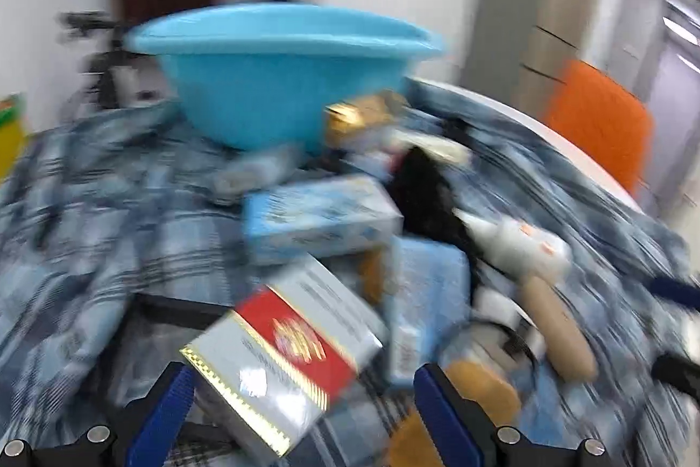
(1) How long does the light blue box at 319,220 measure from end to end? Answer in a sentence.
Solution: Tip to tip, the light blue box at 319,220 measures about 9.3 cm.
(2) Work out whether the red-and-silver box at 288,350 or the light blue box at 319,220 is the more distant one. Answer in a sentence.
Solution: Depth comparison of the red-and-silver box at 288,350 and the light blue box at 319,220: the farther is the light blue box.
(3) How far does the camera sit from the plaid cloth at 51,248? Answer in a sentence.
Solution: Looking through the camera, the plaid cloth at 51,248 is about 20.8 cm away.
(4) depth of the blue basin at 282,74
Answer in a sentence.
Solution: The range from the camera to the blue basin at 282,74 is 19.8 cm.
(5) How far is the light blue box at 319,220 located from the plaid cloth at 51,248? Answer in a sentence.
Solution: The distance of the light blue box at 319,220 from the plaid cloth at 51,248 is about 21.2 cm.
